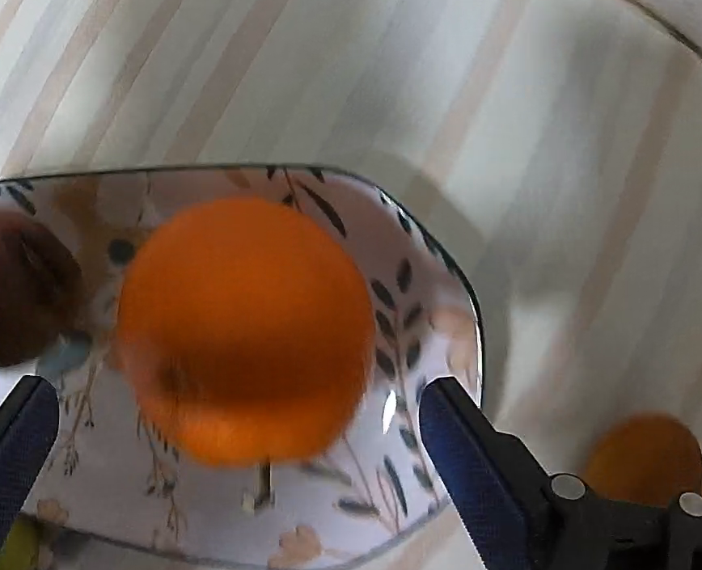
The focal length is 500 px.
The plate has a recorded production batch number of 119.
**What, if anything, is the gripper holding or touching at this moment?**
Nothing; its fingers are open

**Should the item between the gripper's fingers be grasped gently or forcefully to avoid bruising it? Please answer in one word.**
Gently

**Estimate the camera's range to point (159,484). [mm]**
That's 191 mm.

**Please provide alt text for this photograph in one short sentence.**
An open robotic gripper is positioned over an orange on a floral plate.

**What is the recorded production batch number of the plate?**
The recorded production batch number of the plate is 119.

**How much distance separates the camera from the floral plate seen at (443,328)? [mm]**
171 mm.

